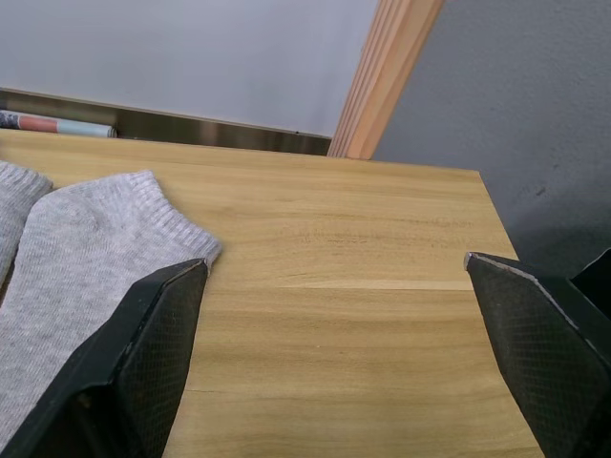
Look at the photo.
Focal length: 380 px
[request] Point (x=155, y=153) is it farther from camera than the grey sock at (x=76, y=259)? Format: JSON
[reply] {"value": true}
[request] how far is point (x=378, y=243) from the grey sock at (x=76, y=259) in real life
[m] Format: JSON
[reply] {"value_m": 0.15}
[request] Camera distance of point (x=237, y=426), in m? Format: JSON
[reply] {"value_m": 0.14}
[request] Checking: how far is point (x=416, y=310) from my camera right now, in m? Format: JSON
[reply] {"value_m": 0.19}
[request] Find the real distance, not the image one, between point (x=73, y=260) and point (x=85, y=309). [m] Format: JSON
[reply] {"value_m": 0.03}
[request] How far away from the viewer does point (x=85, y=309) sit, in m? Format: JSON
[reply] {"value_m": 0.16}
